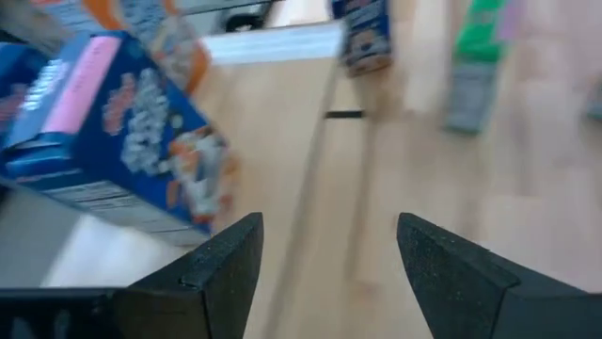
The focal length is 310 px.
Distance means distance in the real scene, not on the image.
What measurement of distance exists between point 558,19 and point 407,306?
0.417 m

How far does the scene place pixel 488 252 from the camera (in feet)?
0.244

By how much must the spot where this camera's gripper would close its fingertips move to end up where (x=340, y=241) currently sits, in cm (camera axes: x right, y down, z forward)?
(3.1, 5.8, 22.9)

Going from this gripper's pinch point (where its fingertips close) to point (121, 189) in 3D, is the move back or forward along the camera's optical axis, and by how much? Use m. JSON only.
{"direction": "forward", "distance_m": 0.026}

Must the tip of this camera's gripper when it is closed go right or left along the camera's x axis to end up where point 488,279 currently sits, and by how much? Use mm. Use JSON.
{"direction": "right", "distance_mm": 28}

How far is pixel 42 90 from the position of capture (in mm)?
129

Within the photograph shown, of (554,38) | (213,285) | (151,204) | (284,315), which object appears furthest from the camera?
(554,38)

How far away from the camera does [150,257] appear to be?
223mm

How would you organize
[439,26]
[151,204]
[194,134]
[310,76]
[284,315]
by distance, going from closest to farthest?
[151,204] → [194,134] → [310,76] → [284,315] → [439,26]

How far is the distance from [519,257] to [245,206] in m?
0.259

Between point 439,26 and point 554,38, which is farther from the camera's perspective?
point 439,26

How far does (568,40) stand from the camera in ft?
1.238

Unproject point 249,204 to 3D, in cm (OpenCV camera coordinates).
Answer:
(-3.9, 2.3, 22.1)

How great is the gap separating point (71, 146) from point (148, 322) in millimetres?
103

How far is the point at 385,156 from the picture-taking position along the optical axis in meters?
0.373

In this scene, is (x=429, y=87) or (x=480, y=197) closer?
(x=480, y=197)

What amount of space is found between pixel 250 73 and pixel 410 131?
209 mm

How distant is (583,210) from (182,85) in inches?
15.66

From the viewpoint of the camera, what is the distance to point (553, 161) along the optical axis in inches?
12.39

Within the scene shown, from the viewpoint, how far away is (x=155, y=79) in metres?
0.159

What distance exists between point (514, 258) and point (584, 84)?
0.743 ft

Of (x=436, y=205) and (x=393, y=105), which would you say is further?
(x=393, y=105)

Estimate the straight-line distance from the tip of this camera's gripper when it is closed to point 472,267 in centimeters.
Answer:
5.1

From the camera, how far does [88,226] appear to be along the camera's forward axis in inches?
9.99

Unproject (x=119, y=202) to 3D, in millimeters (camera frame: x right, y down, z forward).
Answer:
(-91, 15, 151)

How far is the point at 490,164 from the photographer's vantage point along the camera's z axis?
1.089 feet

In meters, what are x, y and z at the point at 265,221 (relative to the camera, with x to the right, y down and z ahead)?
(-0.026, 0.034, 0.211)
